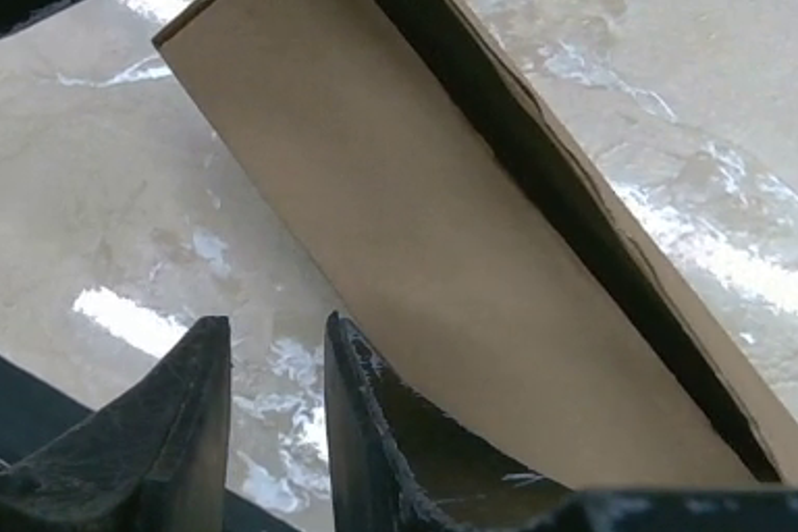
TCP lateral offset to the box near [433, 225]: 0.036 metres to the right
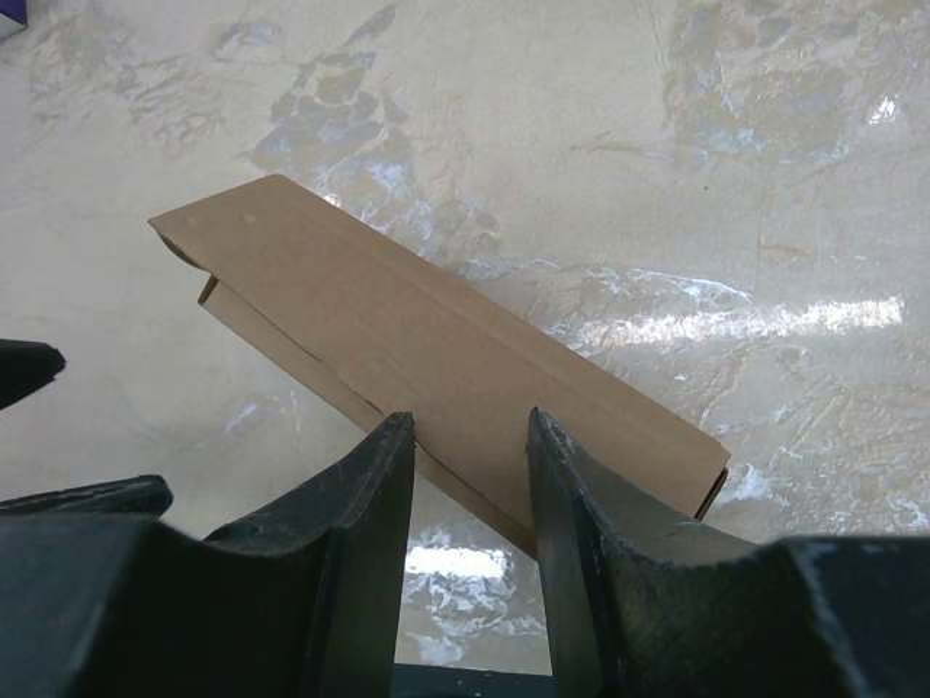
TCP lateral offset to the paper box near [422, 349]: 0.014 metres to the left
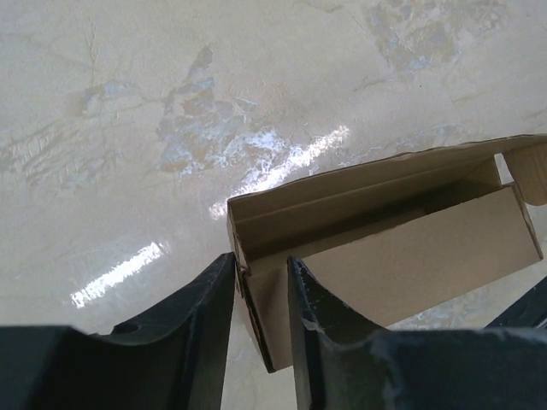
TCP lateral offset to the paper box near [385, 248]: 0.067 metres to the right
